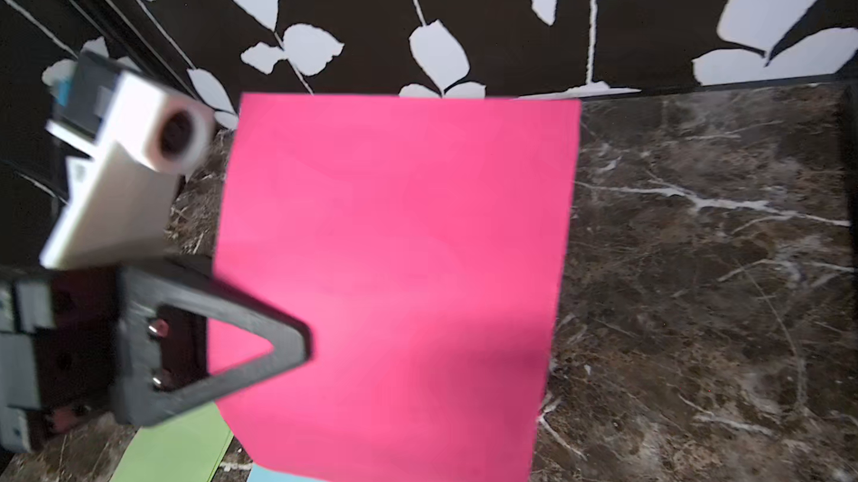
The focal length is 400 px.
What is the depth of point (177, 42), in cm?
67.0
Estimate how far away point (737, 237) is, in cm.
36.5
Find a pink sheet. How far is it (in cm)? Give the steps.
Position in the image: (394, 222)
Endpoints: (216, 275), (554, 320)
Span in pixels = √((554 − 216)² + (320 − 275)²) = 341 px
True span ≈ 13.9 cm
Distance = focal length × true span ÷ span in pixels = 400 × 13.9 ÷ 341 = 16.3 cm
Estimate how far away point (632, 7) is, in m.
0.42
